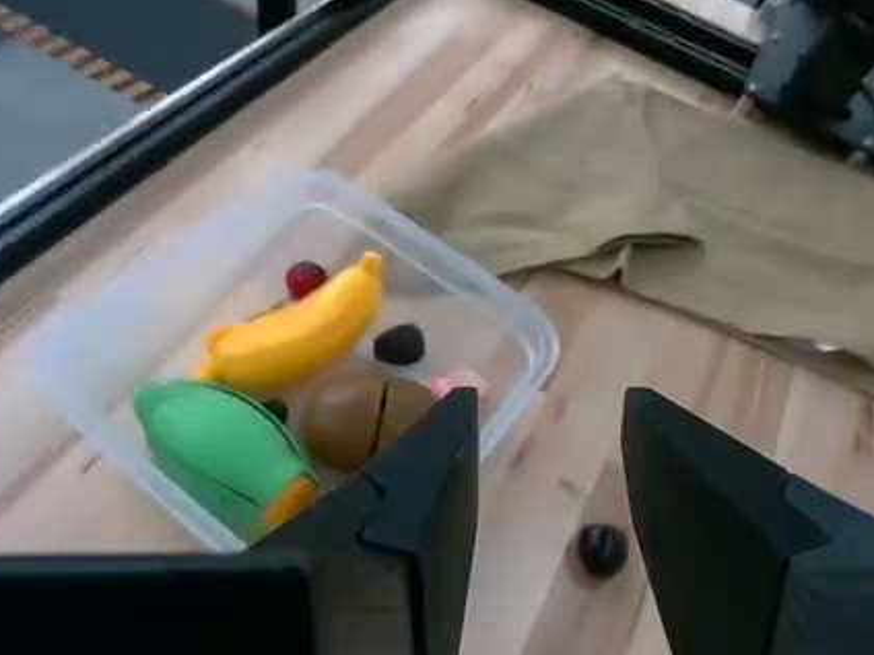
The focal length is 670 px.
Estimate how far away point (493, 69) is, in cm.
55.1
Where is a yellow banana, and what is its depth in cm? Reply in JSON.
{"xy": [295, 328], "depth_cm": 32.1}
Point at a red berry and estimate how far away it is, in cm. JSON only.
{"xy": [308, 279], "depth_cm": 35.9}
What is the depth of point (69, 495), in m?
0.29
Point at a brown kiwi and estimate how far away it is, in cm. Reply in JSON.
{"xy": [363, 419], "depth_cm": 29.2}
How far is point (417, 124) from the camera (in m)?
0.49
